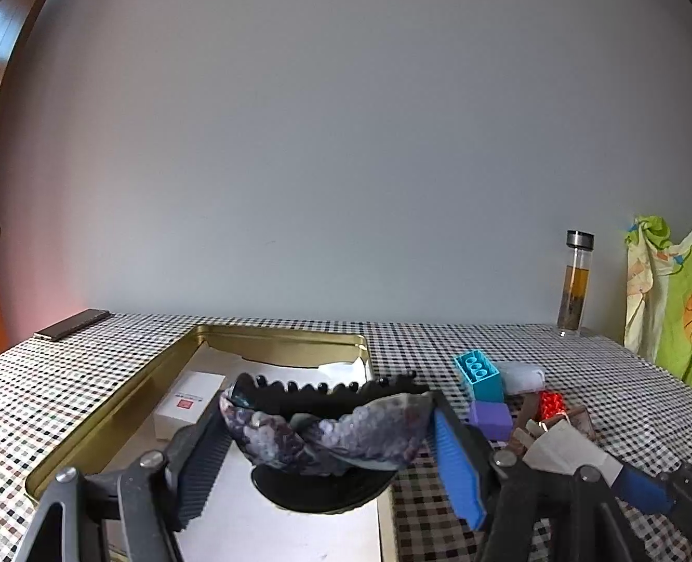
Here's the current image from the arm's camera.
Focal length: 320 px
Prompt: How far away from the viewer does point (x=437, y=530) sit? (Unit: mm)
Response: 144

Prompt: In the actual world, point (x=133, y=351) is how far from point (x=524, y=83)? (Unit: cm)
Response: 86.8

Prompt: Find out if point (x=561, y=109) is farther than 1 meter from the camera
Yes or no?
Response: No

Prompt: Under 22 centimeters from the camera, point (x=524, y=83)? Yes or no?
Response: No

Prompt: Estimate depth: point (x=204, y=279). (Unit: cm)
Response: 53.8

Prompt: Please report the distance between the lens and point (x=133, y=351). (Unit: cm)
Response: 35.6

